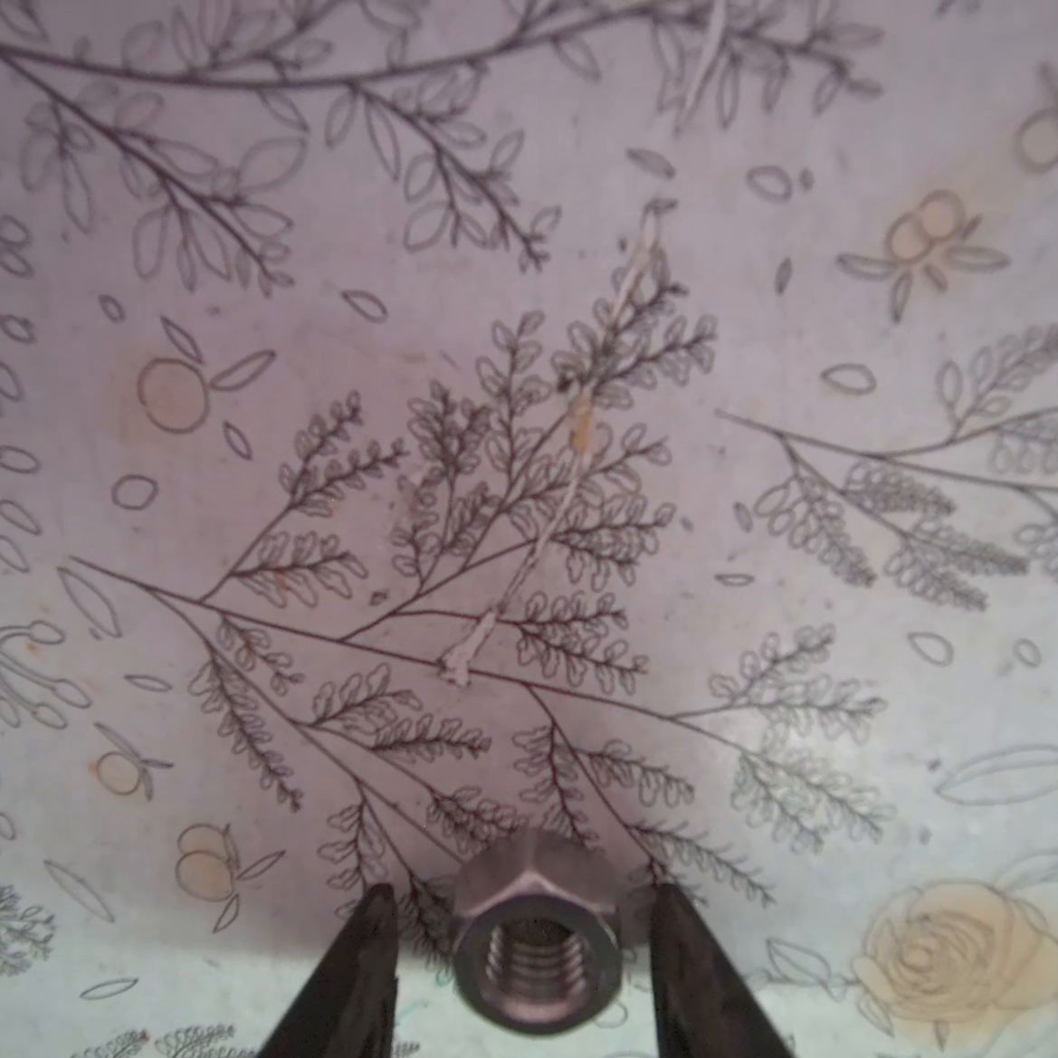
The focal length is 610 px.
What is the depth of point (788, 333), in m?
0.076
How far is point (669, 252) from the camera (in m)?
0.074
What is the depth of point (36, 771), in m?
0.095
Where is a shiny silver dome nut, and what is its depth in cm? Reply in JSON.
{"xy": [535, 891], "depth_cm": 8.4}
